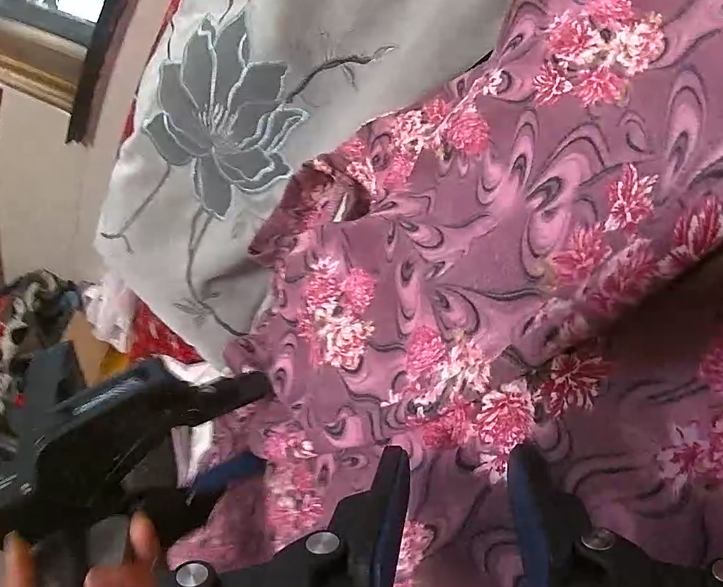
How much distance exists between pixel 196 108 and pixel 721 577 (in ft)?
1.281

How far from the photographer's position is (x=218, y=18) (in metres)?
0.276

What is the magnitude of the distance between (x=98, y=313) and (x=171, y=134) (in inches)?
21.83

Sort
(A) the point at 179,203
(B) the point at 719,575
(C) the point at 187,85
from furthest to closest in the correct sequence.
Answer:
1. (A) the point at 179,203
2. (C) the point at 187,85
3. (B) the point at 719,575

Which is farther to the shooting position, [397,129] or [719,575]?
[397,129]

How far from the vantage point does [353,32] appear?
0.248 meters

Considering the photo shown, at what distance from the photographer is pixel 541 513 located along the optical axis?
78 mm

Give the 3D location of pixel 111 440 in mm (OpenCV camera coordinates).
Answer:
(-118, 61, 170)

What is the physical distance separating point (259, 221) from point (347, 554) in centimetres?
30.1

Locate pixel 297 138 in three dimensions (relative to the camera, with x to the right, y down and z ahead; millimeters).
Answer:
(-49, -112, 304)

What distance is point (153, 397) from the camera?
0.185 metres

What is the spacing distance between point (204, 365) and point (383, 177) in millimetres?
561

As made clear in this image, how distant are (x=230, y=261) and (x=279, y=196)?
3.07 inches

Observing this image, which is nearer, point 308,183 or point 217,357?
point 308,183

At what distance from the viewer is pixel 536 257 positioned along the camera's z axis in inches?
4.99

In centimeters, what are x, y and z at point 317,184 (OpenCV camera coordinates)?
(-3.1, -7.3, 29.2)

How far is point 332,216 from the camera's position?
0.288m

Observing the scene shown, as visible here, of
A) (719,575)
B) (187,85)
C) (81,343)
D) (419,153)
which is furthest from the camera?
(81,343)

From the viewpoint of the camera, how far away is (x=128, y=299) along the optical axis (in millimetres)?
721

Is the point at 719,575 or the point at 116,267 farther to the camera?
the point at 116,267

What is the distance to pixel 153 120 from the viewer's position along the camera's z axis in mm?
340

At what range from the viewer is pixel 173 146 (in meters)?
0.346

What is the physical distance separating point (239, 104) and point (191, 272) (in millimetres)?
166
